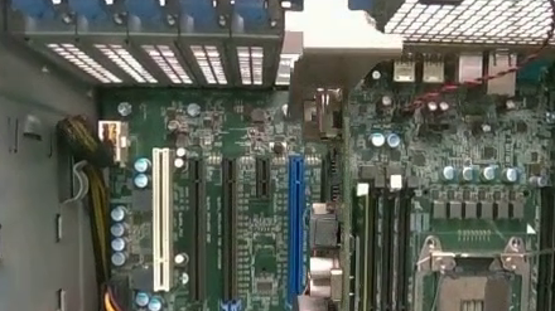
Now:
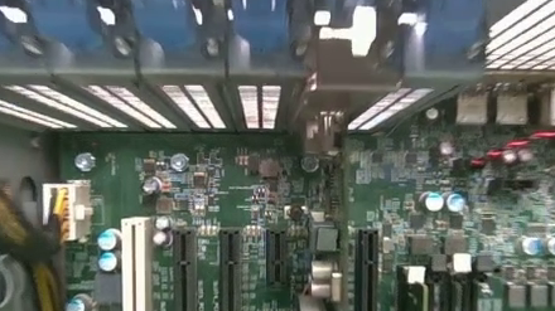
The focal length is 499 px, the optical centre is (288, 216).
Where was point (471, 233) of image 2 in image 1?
[406, 164]
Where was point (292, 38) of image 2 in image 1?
[268, 16]
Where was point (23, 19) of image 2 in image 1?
[111, 3]
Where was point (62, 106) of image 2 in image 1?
[121, 62]
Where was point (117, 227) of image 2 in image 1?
[148, 155]
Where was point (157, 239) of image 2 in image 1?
[177, 164]
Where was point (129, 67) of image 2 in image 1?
[174, 32]
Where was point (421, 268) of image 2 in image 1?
[366, 185]
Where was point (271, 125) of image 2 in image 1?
[259, 81]
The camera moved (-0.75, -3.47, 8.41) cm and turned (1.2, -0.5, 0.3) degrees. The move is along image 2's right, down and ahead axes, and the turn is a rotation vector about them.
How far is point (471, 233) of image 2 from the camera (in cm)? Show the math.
Same point in image 1: (406, 164)
Lens distortion: small
Without the rotation = (406, 164) rotated by (-1.2, 0.5, -0.3) degrees = (410, 174)
Shift in x = 410 - 471 = -61 px
Pixels from centre = 410 - 288 = 122 px
Depth = (focal length × move right - pixels from centre × move ahead) / shift = (499 × (-0.75) - 122 × 8.41) / (-61) = (-374.25 - 1026.02) / (-61) = -1400.27 / (-61) = 23.0 cm
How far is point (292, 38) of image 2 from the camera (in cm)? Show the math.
Same point in image 1: (268, 16)
Lens distortion: small
Without the rotation = (268, 16) rotated by (-1.2, 0.5, -0.3) degrees = (271, 28)
Shift in x = 271 - 292 = -21 px
Pixels from centre = 271 - 288 = -17 px
Depth = (focal length × move right - pixels from centre × move ahead) / shift = (499 × (-0.75) - (-17) × 8.41) / (-21) = (-374.25 - (-142.97)) / (-21) = -231.28 / (-21) = 11.0 cm
